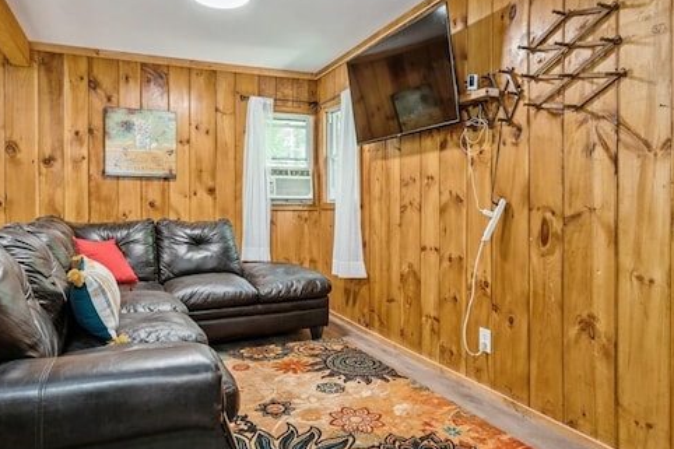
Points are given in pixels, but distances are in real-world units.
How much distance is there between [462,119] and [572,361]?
1404 millimetres

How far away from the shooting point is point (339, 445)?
78.5 inches

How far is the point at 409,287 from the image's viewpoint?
3.37 meters

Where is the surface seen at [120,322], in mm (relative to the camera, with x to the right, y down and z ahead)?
(-1014, 458, 2108)

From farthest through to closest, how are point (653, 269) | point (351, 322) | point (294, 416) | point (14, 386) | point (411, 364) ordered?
1. point (351, 322)
2. point (411, 364)
3. point (294, 416)
4. point (653, 269)
5. point (14, 386)

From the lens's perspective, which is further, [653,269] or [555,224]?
[555,224]

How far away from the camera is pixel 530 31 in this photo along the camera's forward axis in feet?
7.77

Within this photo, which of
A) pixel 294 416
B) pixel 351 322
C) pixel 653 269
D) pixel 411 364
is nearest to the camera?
pixel 653 269

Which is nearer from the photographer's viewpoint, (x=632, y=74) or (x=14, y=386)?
(x=14, y=386)

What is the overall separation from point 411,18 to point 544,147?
1.43 m

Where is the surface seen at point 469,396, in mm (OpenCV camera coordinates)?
(715, 941, 2627)

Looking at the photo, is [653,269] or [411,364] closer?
[653,269]

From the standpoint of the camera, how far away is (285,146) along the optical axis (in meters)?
4.63

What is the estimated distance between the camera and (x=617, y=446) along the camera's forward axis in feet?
6.62

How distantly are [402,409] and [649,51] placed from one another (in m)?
1.88

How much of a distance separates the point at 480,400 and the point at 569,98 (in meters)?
1.59

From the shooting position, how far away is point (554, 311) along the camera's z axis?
229 cm

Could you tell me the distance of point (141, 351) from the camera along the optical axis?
3.63 feet

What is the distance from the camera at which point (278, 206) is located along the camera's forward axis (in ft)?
15.0

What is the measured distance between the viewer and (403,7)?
318 centimetres

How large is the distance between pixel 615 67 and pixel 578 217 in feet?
2.09

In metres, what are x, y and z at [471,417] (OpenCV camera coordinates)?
(0.65, 0.94, 2.34)

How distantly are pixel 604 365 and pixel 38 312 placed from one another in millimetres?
2201
